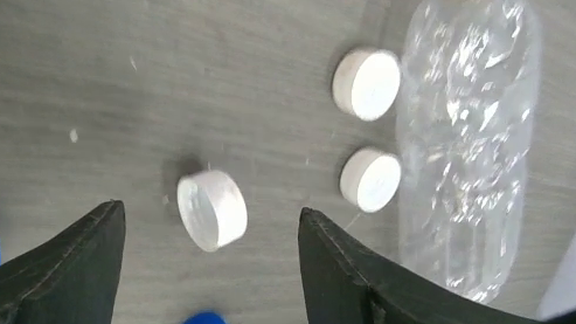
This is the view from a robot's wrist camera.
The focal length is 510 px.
To push the bottle at (x=469, y=94) toward the white cap at (x=210, y=199), which side of the bottle at (x=469, y=94) does my hand go on, left or right, from the camera's view?
(A) right
(B) left
-> (A)
Moving sideways at a steady speed, the bottle at (x=469, y=94) would exit the picture quickest by heading which way, right or left?
(A) left
(B) right
-> (B)
Starting a slow upward pan at the bottom of the picture, which would a viewer see before the other: the white cap at (x=210, y=199) or the bottle at (x=469, y=94)?
(A) the bottle
(B) the white cap
-> (B)
